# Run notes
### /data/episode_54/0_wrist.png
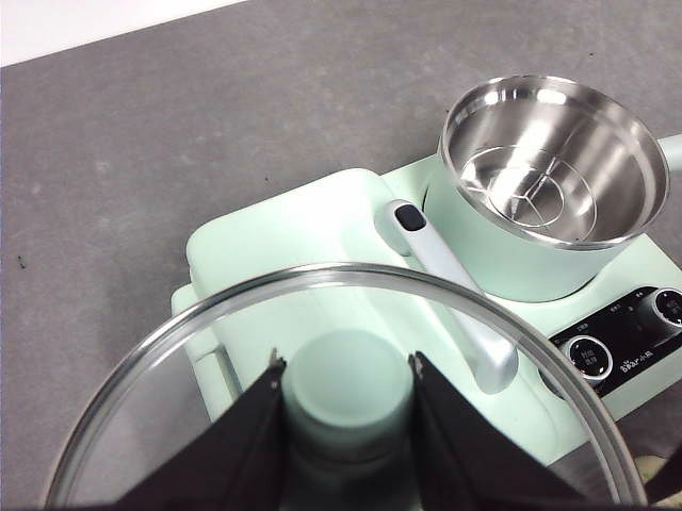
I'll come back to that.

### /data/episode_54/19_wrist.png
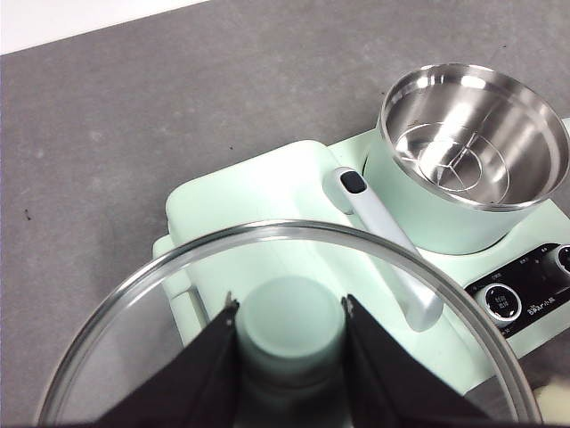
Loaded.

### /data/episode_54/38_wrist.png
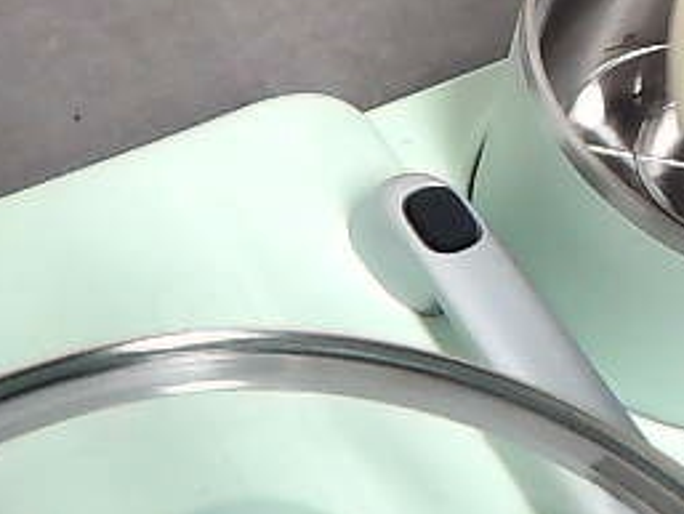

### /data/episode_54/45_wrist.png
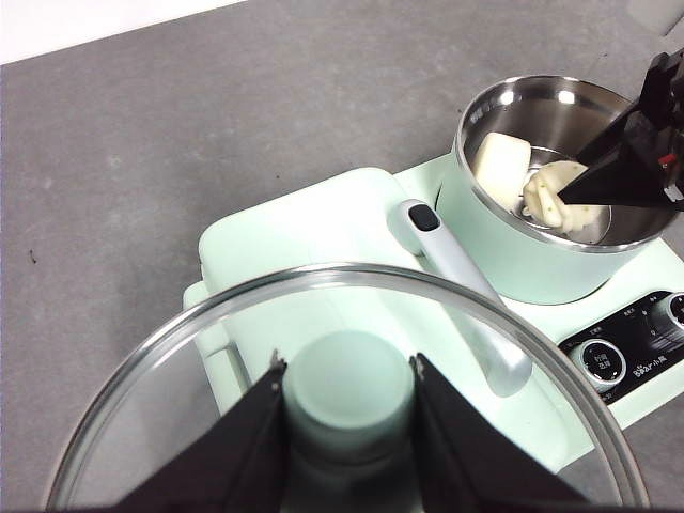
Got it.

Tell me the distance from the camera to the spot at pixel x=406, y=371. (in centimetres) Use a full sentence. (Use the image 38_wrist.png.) The distance between the lens and the spot at pixel x=406, y=371 is 17.7 centimetres.
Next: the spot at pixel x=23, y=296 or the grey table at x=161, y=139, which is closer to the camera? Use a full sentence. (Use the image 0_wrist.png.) Measured from the camera, the closer of the spot at pixel x=23, y=296 and the grey table at x=161, y=139 is the spot at pixel x=23, y=296.
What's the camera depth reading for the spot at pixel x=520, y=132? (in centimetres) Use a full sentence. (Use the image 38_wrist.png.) The camera sees the spot at pixel x=520, y=132 at a depth of 35.2 centimetres.
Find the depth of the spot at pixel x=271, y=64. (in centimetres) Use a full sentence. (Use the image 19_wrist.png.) The estimated depth of the spot at pixel x=271, y=64 from the camera is 57.4 centimetres.
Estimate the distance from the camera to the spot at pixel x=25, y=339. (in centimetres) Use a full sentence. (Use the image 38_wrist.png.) The spot at pixel x=25, y=339 is at a depth of 33.6 centimetres.
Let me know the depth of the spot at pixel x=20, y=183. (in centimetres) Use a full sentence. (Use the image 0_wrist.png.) The range from the camera to the spot at pixel x=20, y=183 is 47.7 centimetres.
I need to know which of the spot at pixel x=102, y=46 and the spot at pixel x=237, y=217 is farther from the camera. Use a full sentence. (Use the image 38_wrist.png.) Of the spot at pixel x=102, y=46 and the spot at pixel x=237, y=217, the more distant from the viewpoint is the spot at pixel x=102, y=46.
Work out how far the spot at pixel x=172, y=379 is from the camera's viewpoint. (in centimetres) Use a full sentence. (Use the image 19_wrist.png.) The picture puts the spot at pixel x=172, y=379 at a depth of 8.0 centimetres.
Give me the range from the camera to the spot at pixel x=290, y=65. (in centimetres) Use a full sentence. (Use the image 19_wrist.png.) The depth at the spot at pixel x=290, y=65 is 57.5 centimetres.
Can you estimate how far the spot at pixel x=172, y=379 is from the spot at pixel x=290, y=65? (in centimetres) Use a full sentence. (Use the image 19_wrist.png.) The real-world distance between the spot at pixel x=290, y=65 and the spot at pixel x=172, y=379 is approximately 55.2 centimetres.
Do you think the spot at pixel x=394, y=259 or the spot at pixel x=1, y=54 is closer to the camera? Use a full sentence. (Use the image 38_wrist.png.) For the spot at pixel x=394, y=259 versus the spot at pixel x=1, y=54, closer to the camera is the spot at pixel x=394, y=259.
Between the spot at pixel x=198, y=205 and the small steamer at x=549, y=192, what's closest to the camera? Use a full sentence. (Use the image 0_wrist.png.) Of the spot at pixel x=198, y=205 and the small steamer at x=549, y=192, the one in front from the camera's view is the small steamer at x=549, y=192.
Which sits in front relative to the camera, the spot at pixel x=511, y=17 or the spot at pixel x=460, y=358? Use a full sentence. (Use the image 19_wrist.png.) Out of the spot at pixel x=511, y=17 and the spot at pixel x=460, y=358, closest to the camera is the spot at pixel x=460, y=358.
